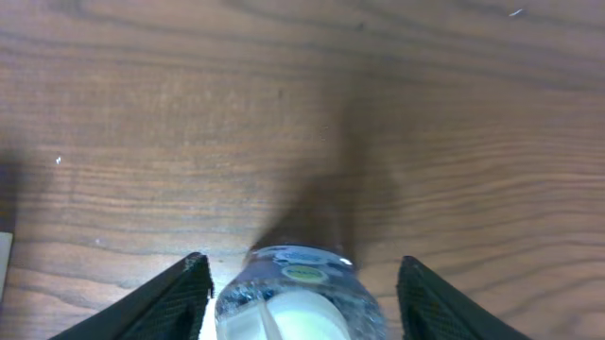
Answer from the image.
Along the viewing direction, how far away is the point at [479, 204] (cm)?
24.0 centimeters.
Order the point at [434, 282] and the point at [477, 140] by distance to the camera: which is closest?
The point at [434, 282].
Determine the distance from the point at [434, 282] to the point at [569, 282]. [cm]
24.8 centimeters.
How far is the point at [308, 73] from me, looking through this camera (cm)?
24.6 centimeters.
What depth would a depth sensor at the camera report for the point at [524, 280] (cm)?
23.6 centimeters.
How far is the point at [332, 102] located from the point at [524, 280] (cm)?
20.4 centimeters.
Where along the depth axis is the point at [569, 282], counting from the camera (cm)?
23.6 centimeters.
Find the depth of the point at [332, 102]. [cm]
24.5 centimeters.
